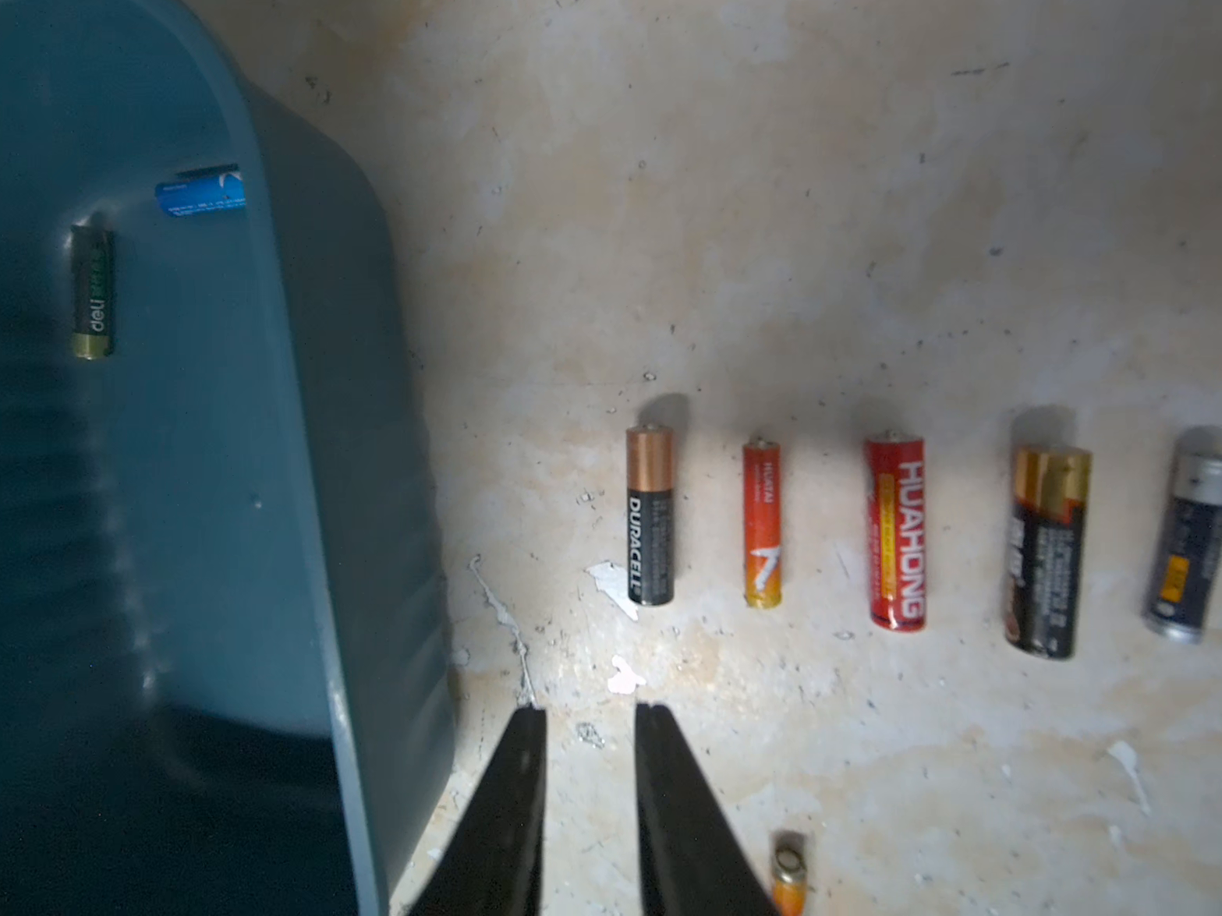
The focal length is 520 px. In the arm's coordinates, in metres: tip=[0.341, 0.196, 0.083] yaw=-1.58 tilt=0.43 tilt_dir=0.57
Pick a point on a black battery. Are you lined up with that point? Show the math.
Black battery: pixel (1053, 472)
Spot straight below the gripper: (633, 606)
Gap right in the image ≈ 0.099 m
Gap up in the image ≈ 0.041 m
Image right, in the arm's axes = (cos(yaw), sin(yaw)) = (cos(-1.58), sin(-1.58)) = (-0.009, -1.000)
Image up, in the arm's axes = (-sin(yaw), cos(yaw)) = (1.000, -0.009)
Move = gap right · image right + gap up · image up = 0.099 · (-0.009, -1.000) + 0.041 · (1.000, -0.009) = (0.040, -0.099) m
Target = tip + move = (0.341, 0.196) + (0.040, -0.099) = (0.381, 0.097) m
Length of the move = √(0.040² + (-0.099)²) = 0.107 m
Lined up (within 0.02 m)? 0.107 ≥ 0.02, so no
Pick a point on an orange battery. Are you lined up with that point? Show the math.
Orange battery: pixel (762, 453)
Spot straight below the gripper: (633, 606)
Gap right in the image ≈ 0.034 m
Gap up in the image ≈ 0.042 m
Image right, in the arm's axes = (cos(yaw), sin(yaw)) = (cos(-1.58), sin(-1.58)) = (-0.009, -1.000)
Image up, in the arm's axes = (-sin(yaw), cos(yaw)) = (1.000, -0.009)
Move = gap right · image right + gap up · image up = 0.034 · (-0.009, -1.000) + 0.042 · (1.000, -0.009) = (0.042, -0.034) m
Target = tip + move = (0.341, 0.196) + (0.042, -0.034) = (0.383, 0.162) m
Length of the move = √(0.042² + (-0.034)²) = 0.054 m
Lined up (within 0.02 m)? 0.054 ≥ 0.02, so no
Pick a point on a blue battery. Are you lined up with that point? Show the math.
Blue battery: pixel (205, 189)
Spot straight below the gripper: (633, 606)
Gap right in the image ≈ -0.140 m
Gap up in the image ≈ 0.117 m
Image right, in the arm's axes = (cos(yaw), sin(yaw)) = (cos(-1.58), sin(-1.58)) = (-0.009, -1.000)
Image up, in the arm's axes = (-sin(yaw), cos(yaw)) = (1.000, -0.009)
Move = gap right · image right + gap up · image up = -0.140 · (-0.009, -1.000) + 0.117 · (1.000, -0.009) = (0.118, 0.139) m
Target = tip + move = (0.341, 0.196) + (0.118, 0.139) = (0.459, 0.335) m
Length of the move = √(0.118² + 0.139²) = 0.182 m
Lined up (within 0.02 m)? 0.182 ≥ 0.02, so no
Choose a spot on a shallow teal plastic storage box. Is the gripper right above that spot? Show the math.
Shallow teal plastic storage box: pixel (132, 540)
Spot straight below the gripper: (633, 606)
Gap right in the image ≈ -0.197 m
Gap up in the image ≈ 0.001 m
Image right, in the arm's axes = (cos(yaw), sin(yaw)) = (cos(-1.58), sin(-1.58)) = (-0.009, -1.000)
Image up, in the arm's axes = (-sin(yaw), cos(yaw)) = (1.000, -0.009)
Move = gap right · image right + gap up · image up = -0.197 · (-0.009, -1.000) + 0.001 · (1.000, -0.009) = (0.003, 0.197) m
Target = tip + move = (0.341, 0.196) + (0.003, 0.197) = (0.344, 0.393) m
Length of the move = √(0.003² + 0.197²) = 0.197 m
Lined up (within 0.02 m)? 0.197 ≥ 0.02, so no
